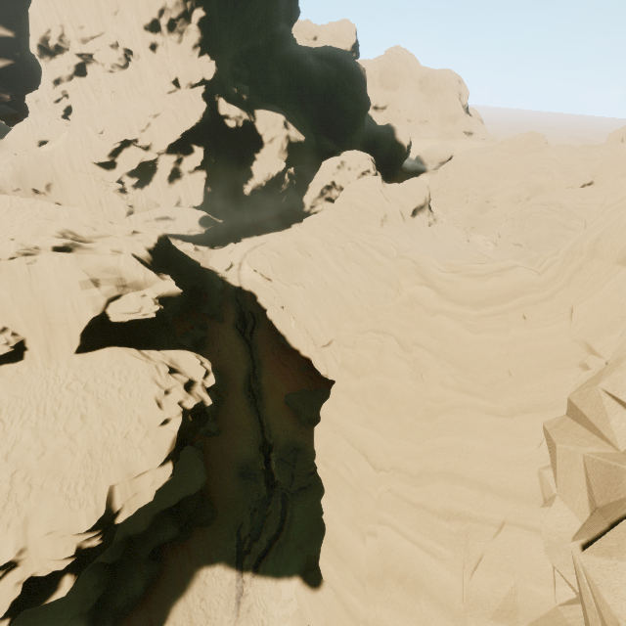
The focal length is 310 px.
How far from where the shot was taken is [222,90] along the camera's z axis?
166 ft

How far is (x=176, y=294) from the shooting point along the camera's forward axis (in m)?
22.2

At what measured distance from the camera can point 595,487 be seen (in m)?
3.10

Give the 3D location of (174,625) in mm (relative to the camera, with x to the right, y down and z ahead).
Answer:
(-9134, 20624, 20656)

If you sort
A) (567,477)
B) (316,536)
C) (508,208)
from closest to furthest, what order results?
1. (567,477)
2. (316,536)
3. (508,208)

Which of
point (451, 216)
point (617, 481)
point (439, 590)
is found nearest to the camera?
point (617, 481)

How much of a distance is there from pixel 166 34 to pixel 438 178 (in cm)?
5827

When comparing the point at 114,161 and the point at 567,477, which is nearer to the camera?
the point at 567,477

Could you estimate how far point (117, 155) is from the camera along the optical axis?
47938 millimetres

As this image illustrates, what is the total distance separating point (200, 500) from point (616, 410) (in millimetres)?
30513

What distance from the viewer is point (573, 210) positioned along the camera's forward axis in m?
44.7

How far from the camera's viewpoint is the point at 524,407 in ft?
27.0

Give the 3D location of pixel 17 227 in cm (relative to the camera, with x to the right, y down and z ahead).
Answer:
(-2080, -602, 2200)

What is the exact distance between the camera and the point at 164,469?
41.3ft

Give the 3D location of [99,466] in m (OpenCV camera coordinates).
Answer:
(-8.44, 6.04, 12.36)

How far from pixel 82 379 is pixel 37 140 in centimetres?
5966

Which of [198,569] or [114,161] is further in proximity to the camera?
[114,161]

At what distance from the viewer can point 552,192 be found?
4962 centimetres

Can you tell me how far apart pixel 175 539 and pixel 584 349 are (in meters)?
29.1

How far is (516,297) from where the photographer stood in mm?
10648

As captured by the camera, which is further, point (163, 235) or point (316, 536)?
point (163, 235)

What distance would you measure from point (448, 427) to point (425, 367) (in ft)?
8.71

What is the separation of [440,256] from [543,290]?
28.2 metres
